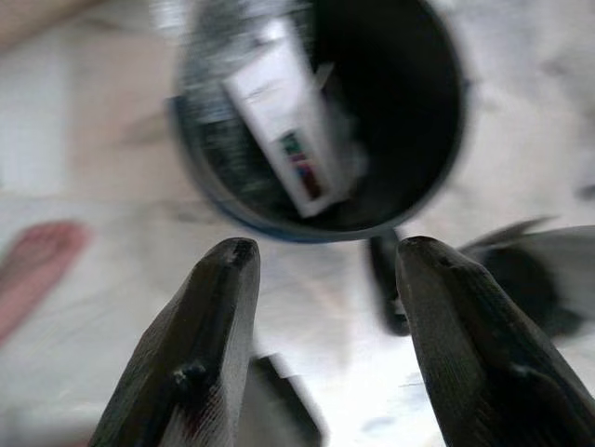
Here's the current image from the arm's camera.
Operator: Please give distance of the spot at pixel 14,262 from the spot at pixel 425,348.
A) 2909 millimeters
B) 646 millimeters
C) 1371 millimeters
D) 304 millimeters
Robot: B) 646 millimeters
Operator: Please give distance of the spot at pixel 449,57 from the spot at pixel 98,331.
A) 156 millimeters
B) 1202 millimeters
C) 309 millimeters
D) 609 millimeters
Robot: D) 609 millimeters
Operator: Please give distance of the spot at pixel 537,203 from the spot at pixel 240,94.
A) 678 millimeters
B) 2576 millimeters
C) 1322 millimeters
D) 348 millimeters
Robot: A) 678 millimeters
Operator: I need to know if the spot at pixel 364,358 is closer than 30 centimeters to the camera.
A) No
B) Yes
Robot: A) No
